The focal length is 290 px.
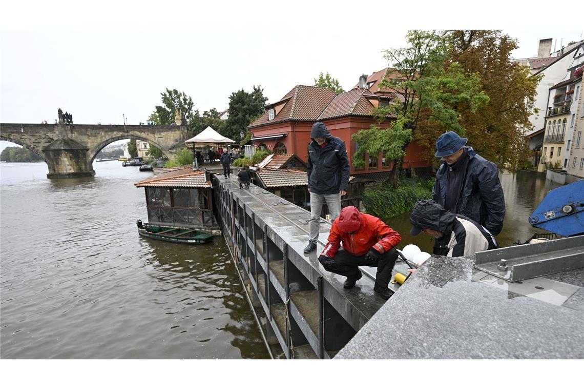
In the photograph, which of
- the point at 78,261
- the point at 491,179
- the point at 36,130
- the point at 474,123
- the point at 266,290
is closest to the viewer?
the point at 491,179

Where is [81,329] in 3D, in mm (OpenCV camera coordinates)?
(-7561, 4805, 10414)

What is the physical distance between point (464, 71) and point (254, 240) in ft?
66.4

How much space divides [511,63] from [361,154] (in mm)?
12574

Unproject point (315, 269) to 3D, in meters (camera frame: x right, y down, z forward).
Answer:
(0.38, 1.18, 4.62)

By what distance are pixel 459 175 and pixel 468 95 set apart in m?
17.1

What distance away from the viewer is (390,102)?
22844 mm

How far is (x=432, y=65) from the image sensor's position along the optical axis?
18.3m

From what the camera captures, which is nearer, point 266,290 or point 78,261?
point 266,290

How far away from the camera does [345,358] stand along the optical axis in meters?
1.74

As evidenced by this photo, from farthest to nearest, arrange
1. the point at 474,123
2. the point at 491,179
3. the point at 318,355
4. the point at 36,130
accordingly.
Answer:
the point at 36,130 → the point at 474,123 → the point at 318,355 → the point at 491,179

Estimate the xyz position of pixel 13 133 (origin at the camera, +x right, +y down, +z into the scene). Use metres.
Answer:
(-43.33, -9.61, 45.19)

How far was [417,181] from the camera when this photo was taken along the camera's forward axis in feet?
84.5

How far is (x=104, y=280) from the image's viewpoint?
1384 cm

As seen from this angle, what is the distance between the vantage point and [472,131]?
19.5 metres

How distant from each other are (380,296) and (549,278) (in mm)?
1620

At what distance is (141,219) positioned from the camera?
24.0 m

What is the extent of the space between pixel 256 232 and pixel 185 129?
158ft

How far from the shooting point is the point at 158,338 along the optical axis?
9680mm

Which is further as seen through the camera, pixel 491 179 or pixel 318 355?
pixel 318 355

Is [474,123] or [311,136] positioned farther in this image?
[474,123]

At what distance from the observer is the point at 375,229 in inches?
134

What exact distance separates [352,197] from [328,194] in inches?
602
